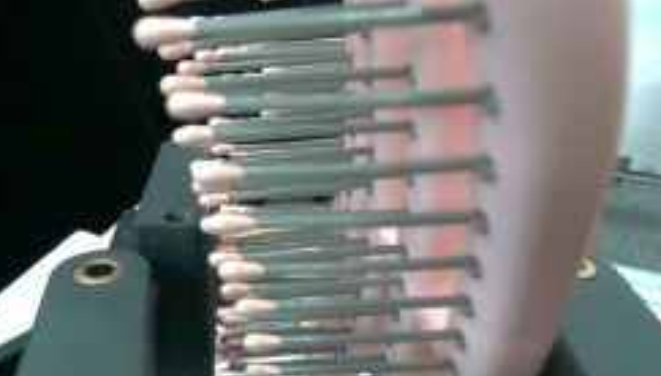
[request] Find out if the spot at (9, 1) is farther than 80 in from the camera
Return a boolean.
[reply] false
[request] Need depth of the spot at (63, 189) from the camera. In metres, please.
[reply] Roughly 1.133 m.
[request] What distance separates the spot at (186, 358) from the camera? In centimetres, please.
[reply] The spot at (186, 358) sits about 8.8 cm away.
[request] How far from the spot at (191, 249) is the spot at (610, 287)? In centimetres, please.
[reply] Looks like 5.3 cm.
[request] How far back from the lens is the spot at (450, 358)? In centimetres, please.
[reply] It's 6.8 cm away.
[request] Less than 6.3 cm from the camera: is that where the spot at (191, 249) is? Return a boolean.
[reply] false
